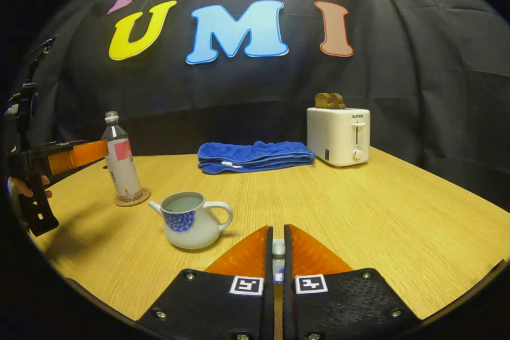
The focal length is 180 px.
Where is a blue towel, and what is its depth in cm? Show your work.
Pixel: (264, 156)
Endpoints: (199, 158), (314, 154)
Size in pixels = √((314 − 199)² + (158 − 154)²) = 115 px
Actual size ≈ 33.5 cm
Depth = focal length × actual size ÷ size in pixels = 180 × 33.5 ÷ 115 = 52.4 cm
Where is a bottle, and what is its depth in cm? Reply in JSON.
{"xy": [120, 164], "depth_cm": 25.9}
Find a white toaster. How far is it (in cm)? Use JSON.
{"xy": [338, 127], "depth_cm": 44.5}
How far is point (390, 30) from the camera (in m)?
0.540
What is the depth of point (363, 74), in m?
0.665
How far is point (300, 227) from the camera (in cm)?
23.0
